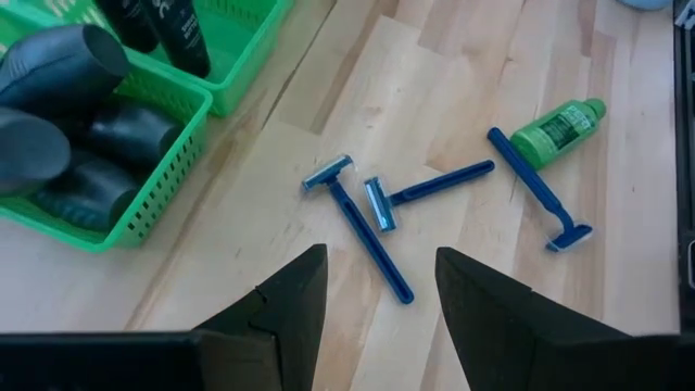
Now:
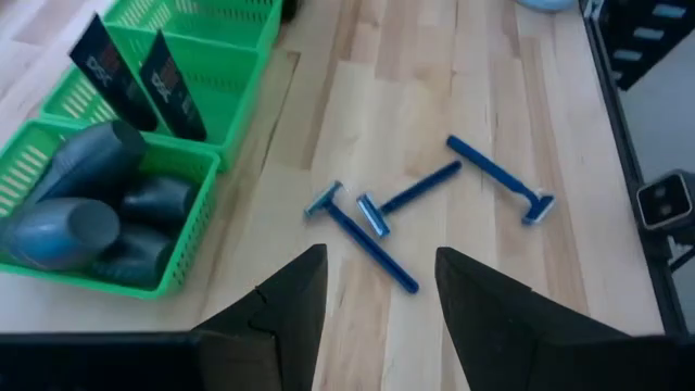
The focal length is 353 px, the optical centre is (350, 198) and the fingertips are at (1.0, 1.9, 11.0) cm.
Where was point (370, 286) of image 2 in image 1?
[358, 284]
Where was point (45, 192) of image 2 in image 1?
out of view
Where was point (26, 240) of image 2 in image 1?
out of view
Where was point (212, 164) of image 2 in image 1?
[203, 104]
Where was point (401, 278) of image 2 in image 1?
[395, 284]
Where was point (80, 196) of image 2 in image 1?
[22, 109]
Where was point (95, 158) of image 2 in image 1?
[56, 66]
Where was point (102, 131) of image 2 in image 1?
[71, 36]
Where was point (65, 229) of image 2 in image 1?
out of view
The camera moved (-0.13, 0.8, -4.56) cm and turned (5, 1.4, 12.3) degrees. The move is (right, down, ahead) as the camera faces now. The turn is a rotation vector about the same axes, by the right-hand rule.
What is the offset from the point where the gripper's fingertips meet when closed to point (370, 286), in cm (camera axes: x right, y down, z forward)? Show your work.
In image 1: (358, 284)
Lens distortion: small
Corrected for the turn = (358, 284) rotated by (-5, -1.4, -12.3) degrees = (371, 314)
Shift in y = 314 - 286 = 28 px
Pixels from centre = 314 - 198 = 116 px
Depth = (focal length * move down - pixels from centre * move ahead) / shift = (353 * 0.8 - 116 * (-4.56)) / 28 = (282.4 - (-528.96)) / 28 = 811.36 / 28 = 29.0 cm
Right of the camera = (x - centre x) * depth / focal length = (370 - 350) * 29.0 / 353 = 1.6 cm
Down from the camera = (y - centre y) * depth / focal length = (286 - 198) * 29.0 / 353 = 7.2 cm
Offset = (right, down, depth) - fingertips = (1.6, 7.2, 29.0) - (1.0, 1.9, 11.0) = (0.6, 5.3, 18.0) cm
If I closed now, would that point be between the fingertips? no
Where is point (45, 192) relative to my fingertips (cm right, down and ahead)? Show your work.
In image 1: out of view, so can't triangulate
Estimated depth ~ 23.2 cm
Right of the camera ~ -20.4 cm
Down from the camera ~ -0.4 cm
Offset = (right, down, depth) - fingertips = (-20.4, -0.4, 23.2) - (1.0, 1.9, 11.0) = (-21.4, -2.3, 12.2) cm
If I closed now, would that point be between the fingertips? no
